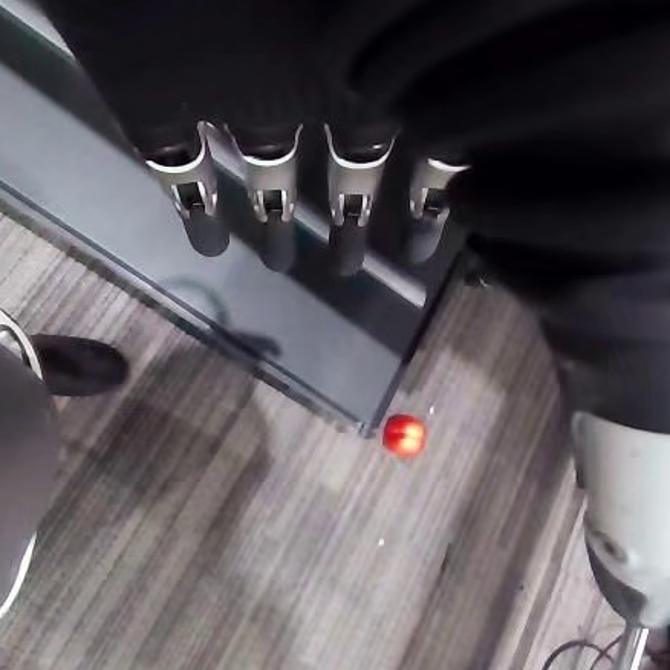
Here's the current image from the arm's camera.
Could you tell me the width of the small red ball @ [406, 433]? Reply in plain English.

Measured across, the small red ball @ [406, 433] comes to 6 centimetres.

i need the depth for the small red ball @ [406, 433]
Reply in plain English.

From the viewpoint of this photo, the small red ball @ [406, 433] is 64 centimetres away.

